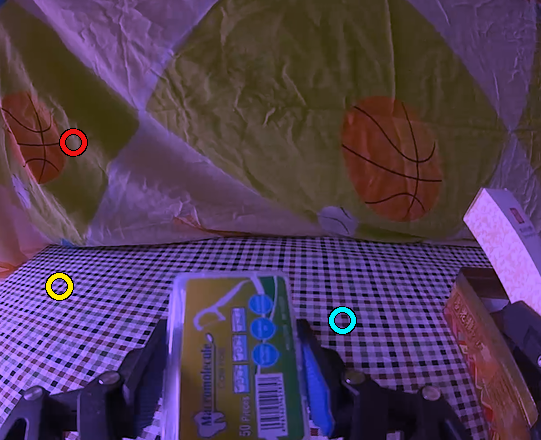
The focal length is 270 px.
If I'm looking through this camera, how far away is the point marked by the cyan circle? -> Looks like 247 millimetres.
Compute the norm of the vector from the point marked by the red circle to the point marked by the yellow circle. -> Around 204 millimetres, point to point.
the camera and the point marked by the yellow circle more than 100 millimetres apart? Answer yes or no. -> yes
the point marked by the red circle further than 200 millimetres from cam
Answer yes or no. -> yes
